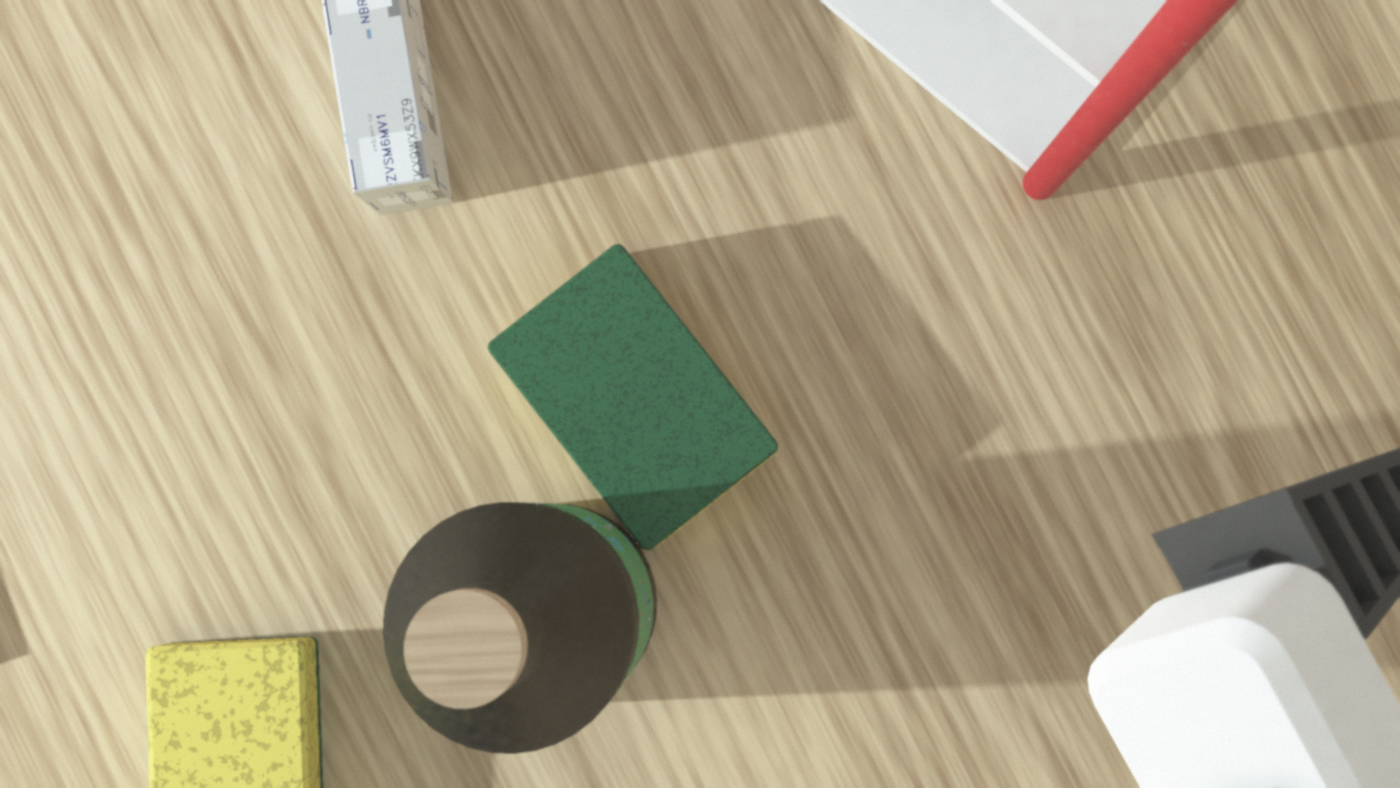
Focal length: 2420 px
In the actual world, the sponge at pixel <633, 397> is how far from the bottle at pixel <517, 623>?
27.0 centimetres
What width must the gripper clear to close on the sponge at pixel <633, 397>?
6.2 centimetres
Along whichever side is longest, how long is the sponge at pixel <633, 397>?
9.7 centimetres
